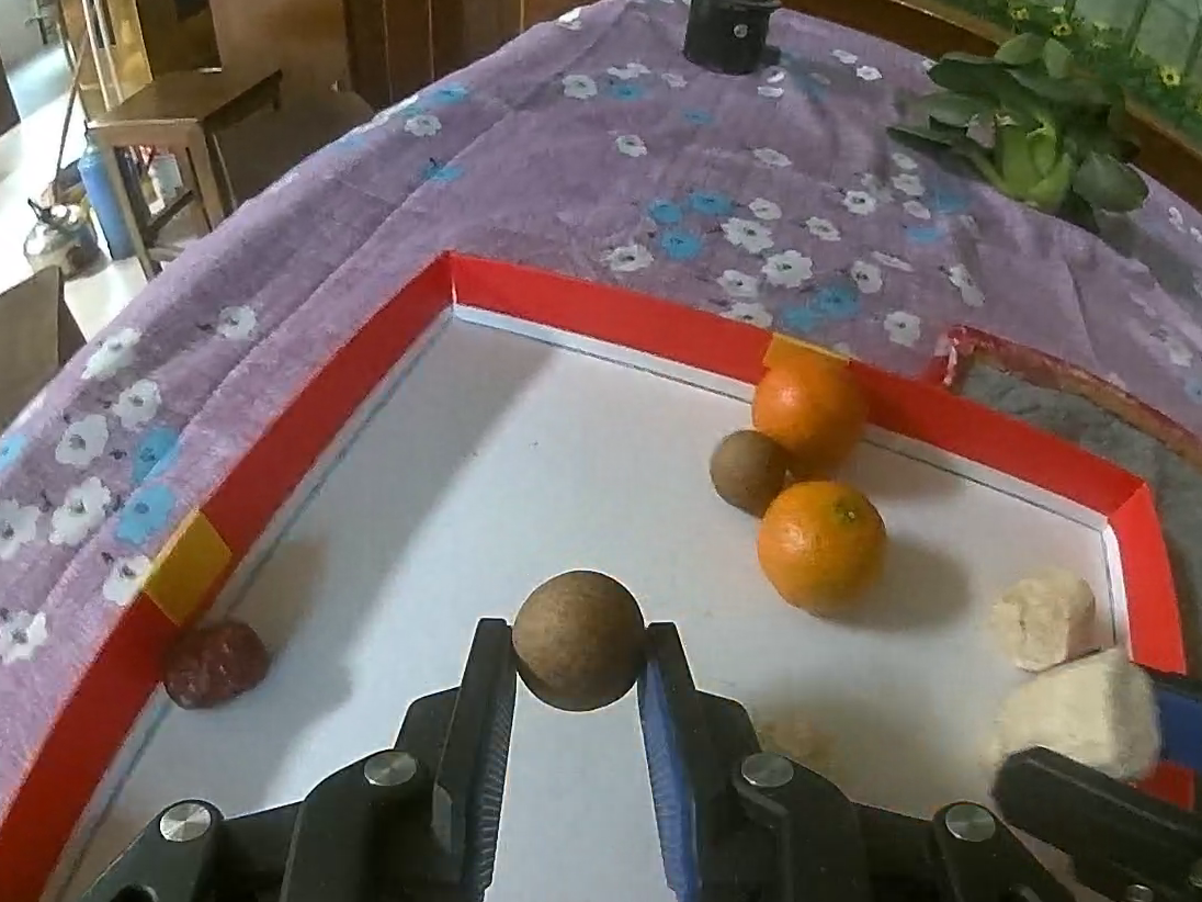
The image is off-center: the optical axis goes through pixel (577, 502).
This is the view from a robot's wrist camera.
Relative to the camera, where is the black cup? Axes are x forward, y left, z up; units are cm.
(38.8, -11.1, 32.2)
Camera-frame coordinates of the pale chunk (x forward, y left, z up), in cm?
(9.1, -9.1, -4.2)
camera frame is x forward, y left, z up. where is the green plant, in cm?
(31.3, -28.4, 21.4)
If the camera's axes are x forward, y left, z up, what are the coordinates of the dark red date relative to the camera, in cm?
(13.5, 8.1, -4.1)
